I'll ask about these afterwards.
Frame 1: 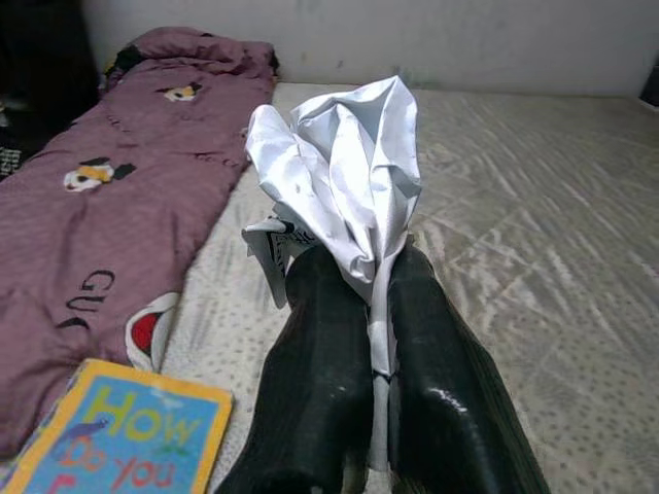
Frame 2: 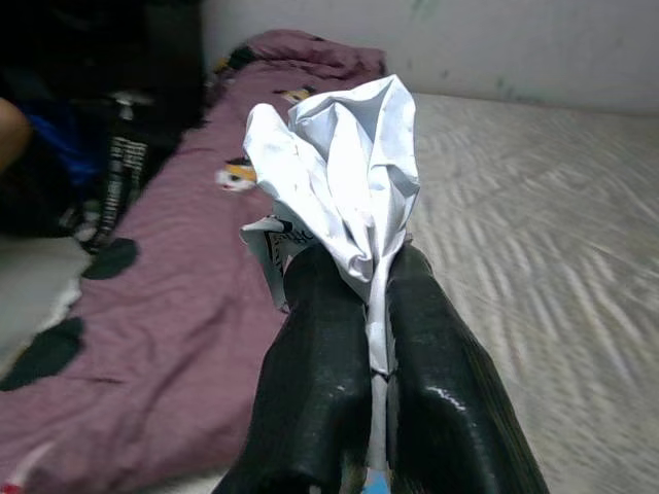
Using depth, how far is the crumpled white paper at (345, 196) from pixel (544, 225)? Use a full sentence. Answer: The real-world distance between the crumpled white paper at (345, 196) and pixel (544, 225) is approximately 80.9 cm.
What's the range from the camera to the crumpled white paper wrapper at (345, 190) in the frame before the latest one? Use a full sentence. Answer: The crumpled white paper wrapper at (345, 190) in the frame before the latest one is at a depth of 8.8 cm.
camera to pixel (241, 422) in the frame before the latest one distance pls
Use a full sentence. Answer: The image puts pixel (241, 422) in the frame before the latest one at a depth of 44.8 cm.
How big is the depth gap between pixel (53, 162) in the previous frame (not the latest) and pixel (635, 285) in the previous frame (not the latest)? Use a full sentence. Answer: How much farther pixel (53, 162) in the previous frame (not the latest) is than pixel (635, 285) in the previous frame (not the latest) from the camera: 17.9 cm.
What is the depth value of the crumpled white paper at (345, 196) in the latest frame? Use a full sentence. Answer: The camera sees the crumpled white paper at (345, 196) in the latest frame at a depth of 8.4 cm.
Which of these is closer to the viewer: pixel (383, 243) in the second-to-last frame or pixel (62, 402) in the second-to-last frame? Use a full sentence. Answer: Measured from the camera, the closer of pixel (383, 243) in the second-to-last frame and pixel (62, 402) in the second-to-last frame is pixel (383, 243) in the second-to-last frame.
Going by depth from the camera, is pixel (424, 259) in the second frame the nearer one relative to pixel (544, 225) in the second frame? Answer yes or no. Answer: Yes
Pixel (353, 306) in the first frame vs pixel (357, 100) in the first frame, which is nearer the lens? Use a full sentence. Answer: Between pixel (353, 306) in the first frame and pixel (357, 100) in the first frame, the lens is nearest to pixel (353, 306) in the first frame.
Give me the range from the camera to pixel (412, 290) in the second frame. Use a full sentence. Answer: The z-distance from the camera to pixel (412, 290) in the second frame is 7.0 cm.
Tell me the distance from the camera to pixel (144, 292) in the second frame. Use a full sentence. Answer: Pixel (144, 292) in the second frame sits 52.5 cm from the camera.
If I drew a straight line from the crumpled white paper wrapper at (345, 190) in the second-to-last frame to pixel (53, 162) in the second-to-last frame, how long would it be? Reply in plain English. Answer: Straight-line distance, the crumpled white paper wrapper at (345, 190) in the second-to-last frame to pixel (53, 162) in the second-to-last frame: 93.7 cm.
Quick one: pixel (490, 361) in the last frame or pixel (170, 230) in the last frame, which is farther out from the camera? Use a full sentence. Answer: Looking at pixel (170, 230) in the last frame and pixel (490, 361) in the last frame, the one further back is pixel (170, 230) in the last frame.
